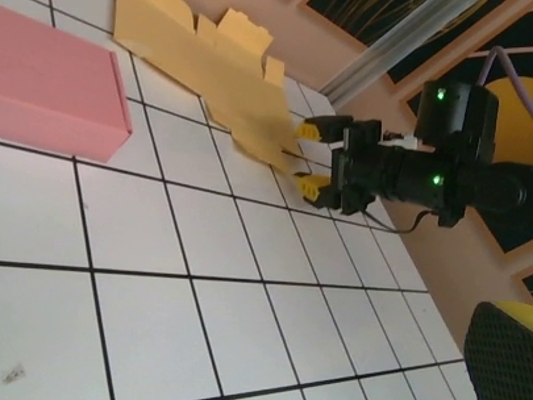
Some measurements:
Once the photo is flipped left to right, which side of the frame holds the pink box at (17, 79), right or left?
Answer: right
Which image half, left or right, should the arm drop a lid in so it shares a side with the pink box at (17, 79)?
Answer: left
